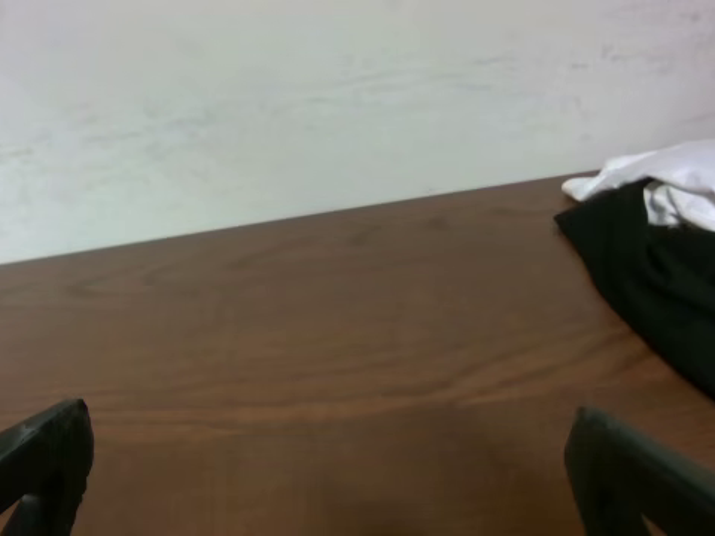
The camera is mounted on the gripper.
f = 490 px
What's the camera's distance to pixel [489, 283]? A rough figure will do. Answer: Pixel [489, 283] sits about 43cm away.
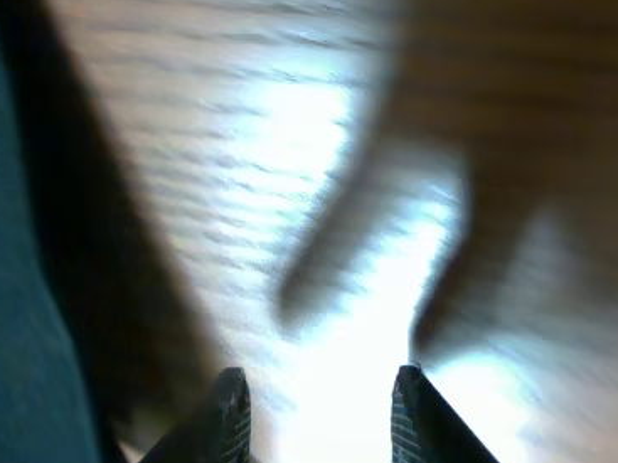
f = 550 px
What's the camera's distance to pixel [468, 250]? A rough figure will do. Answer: Pixel [468, 250] sits about 9cm away.
